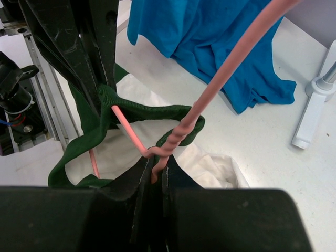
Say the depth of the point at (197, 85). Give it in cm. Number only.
52.4
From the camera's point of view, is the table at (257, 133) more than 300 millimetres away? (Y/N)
Y
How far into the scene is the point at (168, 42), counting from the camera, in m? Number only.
0.431
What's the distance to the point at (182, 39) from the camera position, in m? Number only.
0.513
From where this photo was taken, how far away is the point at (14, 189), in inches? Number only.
1.3
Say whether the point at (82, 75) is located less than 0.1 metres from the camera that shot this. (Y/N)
N
